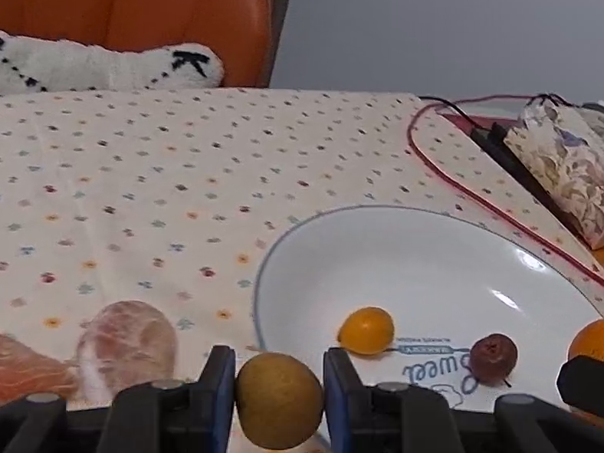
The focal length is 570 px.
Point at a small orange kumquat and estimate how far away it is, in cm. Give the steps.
Position in the image: (365, 331)
Edges: (345, 317), (391, 346)
Apparent size = sqrt((391 - 345)^2 + (346 - 317)^2) = 54 px
Physical size: about 2.7 cm
Distance from the camera = focal length * physical size / apparent size = 570 * 2.7 / 54 = 28.5 cm
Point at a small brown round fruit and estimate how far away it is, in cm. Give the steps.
Position in the image: (279, 400)
Edges: (279, 353), (279, 450)
Apparent size = 450 - 353 = 97 px
Physical size: about 2.5 cm
Distance from the camera = focal length * physical size / apparent size = 570 * 2.5 / 97 = 14.7 cm
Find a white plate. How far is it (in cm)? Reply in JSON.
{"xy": [367, 251], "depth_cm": 32.7}
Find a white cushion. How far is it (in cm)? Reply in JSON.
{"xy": [45, 70], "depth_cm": 66.4}
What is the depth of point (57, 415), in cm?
9.3
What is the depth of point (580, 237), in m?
0.458
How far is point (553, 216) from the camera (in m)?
0.464
